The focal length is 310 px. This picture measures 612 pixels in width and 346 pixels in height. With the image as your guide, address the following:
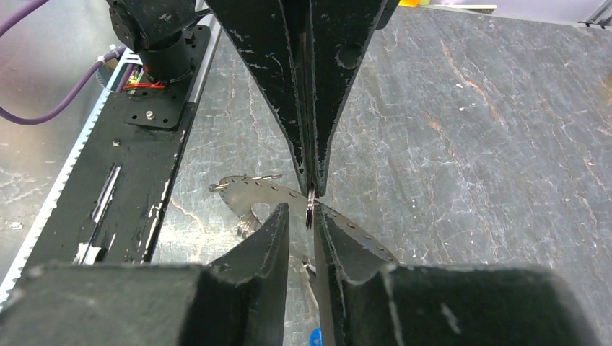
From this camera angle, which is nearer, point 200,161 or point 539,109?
point 200,161

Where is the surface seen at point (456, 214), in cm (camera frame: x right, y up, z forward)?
(18.6, -4.9, 38.0)

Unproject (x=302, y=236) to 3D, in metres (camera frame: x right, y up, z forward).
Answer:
(-0.002, -0.070, 0.353)

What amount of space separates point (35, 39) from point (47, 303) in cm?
60.9

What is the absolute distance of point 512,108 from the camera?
0.467m

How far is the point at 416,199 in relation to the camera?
0.385m

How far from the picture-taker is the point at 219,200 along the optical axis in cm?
36.7

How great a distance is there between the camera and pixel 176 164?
0.382m

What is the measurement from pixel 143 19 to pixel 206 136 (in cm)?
14.5

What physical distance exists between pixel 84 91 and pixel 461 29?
608mm

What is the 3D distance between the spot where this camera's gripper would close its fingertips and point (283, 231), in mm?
40

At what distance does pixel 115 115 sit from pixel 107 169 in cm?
8.1

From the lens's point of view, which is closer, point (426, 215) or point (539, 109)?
point (426, 215)

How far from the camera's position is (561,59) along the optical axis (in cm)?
52.7

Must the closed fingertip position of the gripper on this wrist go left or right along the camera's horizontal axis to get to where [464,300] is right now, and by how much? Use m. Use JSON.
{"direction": "right", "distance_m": 0.018}

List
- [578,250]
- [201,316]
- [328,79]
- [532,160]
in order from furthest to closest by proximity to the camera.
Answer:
[532,160] → [578,250] → [328,79] → [201,316]

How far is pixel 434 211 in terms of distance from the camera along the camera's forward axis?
37.9 cm

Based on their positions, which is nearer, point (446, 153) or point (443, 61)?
point (446, 153)

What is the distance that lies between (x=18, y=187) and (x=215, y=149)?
222mm

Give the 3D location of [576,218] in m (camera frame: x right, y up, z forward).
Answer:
(0.343, -0.056, 0.389)

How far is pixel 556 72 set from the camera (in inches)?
20.10

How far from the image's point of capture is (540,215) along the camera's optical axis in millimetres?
387

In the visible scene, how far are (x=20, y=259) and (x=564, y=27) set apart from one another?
34.81 inches

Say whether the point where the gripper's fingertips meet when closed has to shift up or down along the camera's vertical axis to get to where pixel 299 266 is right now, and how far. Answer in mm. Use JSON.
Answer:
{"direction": "down", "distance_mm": 83}

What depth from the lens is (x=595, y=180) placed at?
418 millimetres

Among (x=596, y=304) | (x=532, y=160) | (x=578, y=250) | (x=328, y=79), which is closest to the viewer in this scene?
(x=328, y=79)

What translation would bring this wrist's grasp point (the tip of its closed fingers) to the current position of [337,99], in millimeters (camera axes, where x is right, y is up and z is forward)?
(13, 43, -40)
